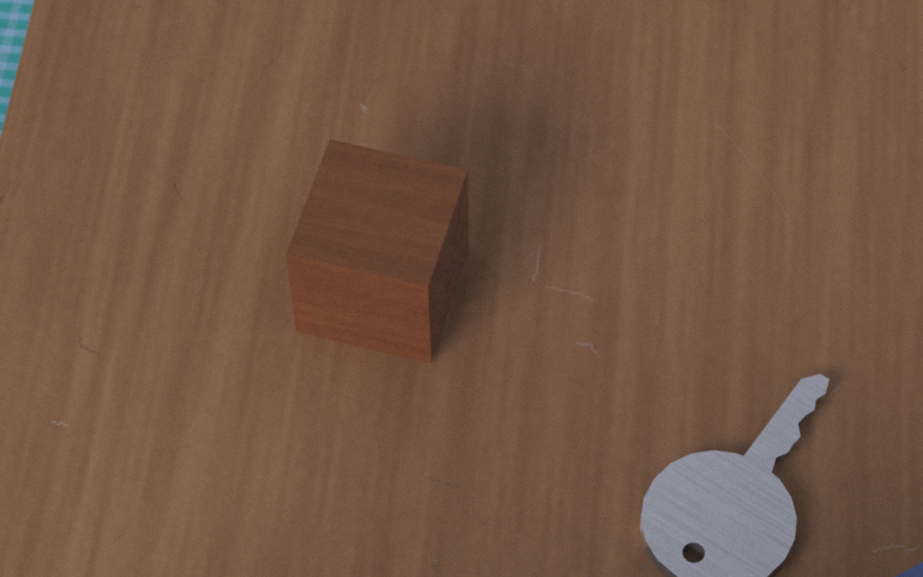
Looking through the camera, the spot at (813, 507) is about 432 millimeters away.
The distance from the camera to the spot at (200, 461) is 438 millimeters.
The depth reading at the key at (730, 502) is 429 millimeters.
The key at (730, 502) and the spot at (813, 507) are 16 millimeters apart.
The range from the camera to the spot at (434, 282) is 432 millimeters.
